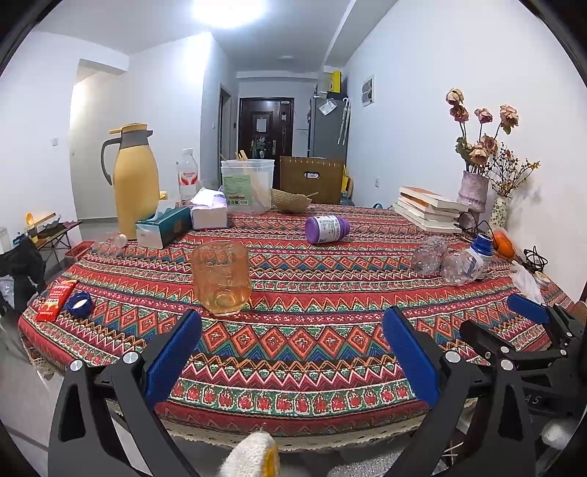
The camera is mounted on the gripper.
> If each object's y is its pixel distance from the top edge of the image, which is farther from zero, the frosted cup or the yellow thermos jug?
The frosted cup.
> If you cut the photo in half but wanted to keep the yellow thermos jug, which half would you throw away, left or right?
Right.
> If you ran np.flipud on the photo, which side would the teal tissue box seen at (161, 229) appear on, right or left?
Left.
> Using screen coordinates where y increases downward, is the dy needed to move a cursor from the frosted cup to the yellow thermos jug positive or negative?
Negative.
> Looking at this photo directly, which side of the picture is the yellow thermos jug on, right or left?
Left.
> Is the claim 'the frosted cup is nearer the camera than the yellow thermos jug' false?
No.
